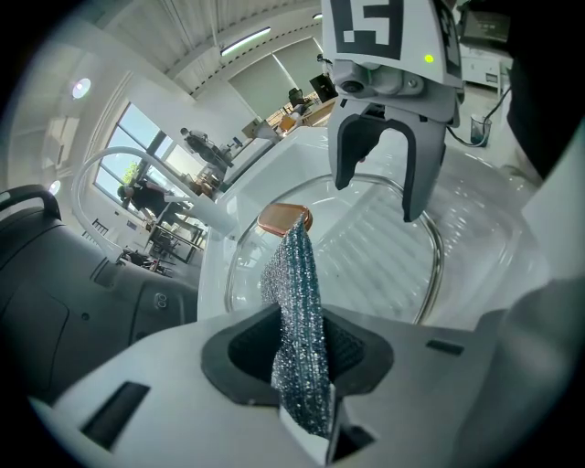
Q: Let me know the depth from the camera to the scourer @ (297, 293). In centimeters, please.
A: Approximately 8.3 cm.
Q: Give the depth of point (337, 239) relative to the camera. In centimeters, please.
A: Approximately 20.2 cm.
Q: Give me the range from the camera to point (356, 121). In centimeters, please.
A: Approximately 10.4 cm.
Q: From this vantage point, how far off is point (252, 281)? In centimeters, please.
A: Approximately 22.2 cm.
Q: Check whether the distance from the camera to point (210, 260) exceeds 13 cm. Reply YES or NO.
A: YES.
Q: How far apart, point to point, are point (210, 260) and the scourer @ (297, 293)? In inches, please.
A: Approximately 10.9 in.
